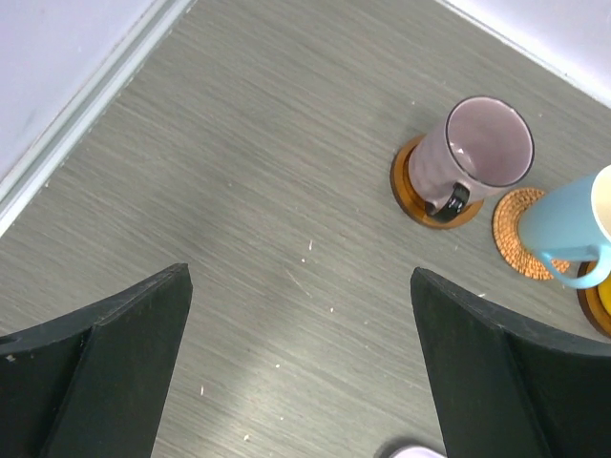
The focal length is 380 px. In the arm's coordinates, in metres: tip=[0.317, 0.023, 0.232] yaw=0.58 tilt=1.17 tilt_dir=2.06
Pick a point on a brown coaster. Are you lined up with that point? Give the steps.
Brown coaster: pixel (408, 199)
Where the gripper would land if lowered straight down: (254, 309)
Offset right in the picture ≈ 0.154 m
Offset up in the picture ≈ 0.115 m
Picture right, in the arm's axes = (cos(yaw), sin(yaw)) = (cos(0.58), sin(0.58)) = (0.836, 0.548)
Picture up, in the arm's axes = (-sin(yaw), cos(yaw)) = (-0.548, 0.836)
Move = offset right × picture right + offset up × picture up = 0.154 × (0.836, 0.548) + 0.115 × (-0.548, 0.836) = (0.066, 0.181) m
Goal = tip + move = (0.317, 0.023) + (0.066, 0.181) = (0.383, 0.204) m
Distance to move = √(0.066² + 0.181²) = 0.193 m
Lined up (within 0.02 m)? 0.193 ≥ 0.02, so no
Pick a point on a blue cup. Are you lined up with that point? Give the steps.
Blue cup: pixel (565, 226)
Where the gripper would land if lowered straight down: (254, 309)
Offset right in the picture ≈ 0.277 m
Offset up in the picture ≈ 0.074 m
Picture right, in the arm's axes = (cos(yaw), sin(yaw)) = (cos(0.58), sin(0.58)) = (0.836, 0.548)
Picture up, in the arm's axes = (-sin(yaw), cos(yaw)) = (-0.548, 0.836)
Move = offset right × picture right + offset up × picture up = 0.277 × (0.836, 0.548) + 0.074 × (-0.548, 0.836) = (0.191, 0.214) m
Goal = tip + move = (0.317, 0.023) + (0.191, 0.214) = (0.508, 0.237) m
Distance to move = √(0.191² + 0.214²) = 0.287 m
Lined up (within 0.02 m)? 0.287 ≥ 0.02, so no
